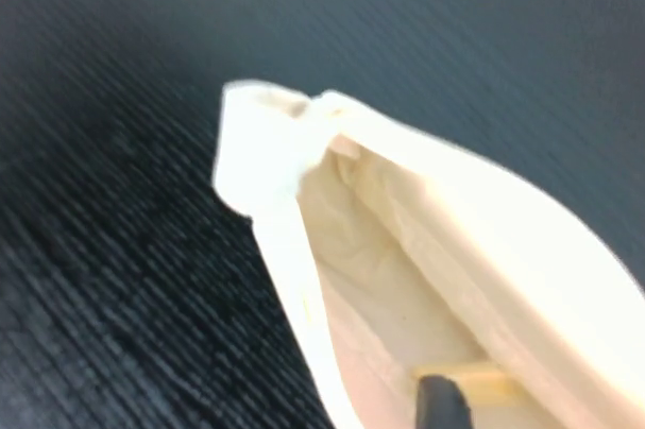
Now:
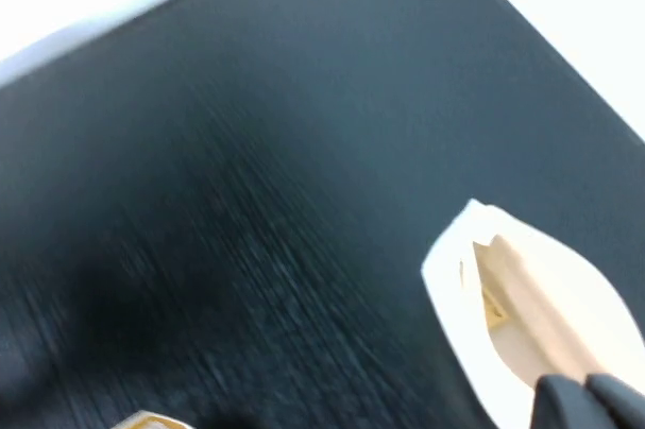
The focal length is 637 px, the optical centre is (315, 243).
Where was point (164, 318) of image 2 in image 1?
out of view
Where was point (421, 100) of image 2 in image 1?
out of view
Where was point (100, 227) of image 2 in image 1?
out of view
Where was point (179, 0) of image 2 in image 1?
out of view
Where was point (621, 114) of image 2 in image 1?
out of view
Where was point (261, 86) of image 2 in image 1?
out of view
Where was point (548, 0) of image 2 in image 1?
out of view
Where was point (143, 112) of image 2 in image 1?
out of view
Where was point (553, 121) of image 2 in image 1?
out of view
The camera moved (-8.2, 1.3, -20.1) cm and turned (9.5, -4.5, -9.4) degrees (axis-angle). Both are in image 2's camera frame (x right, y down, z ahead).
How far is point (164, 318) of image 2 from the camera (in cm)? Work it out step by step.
Match in image 1: out of view, so can't triangulate
Estimated depth: about 46.5 cm
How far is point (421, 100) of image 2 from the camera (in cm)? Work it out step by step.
Match in image 1: out of view, so can't triangulate
Estimated depth: about 51.9 cm
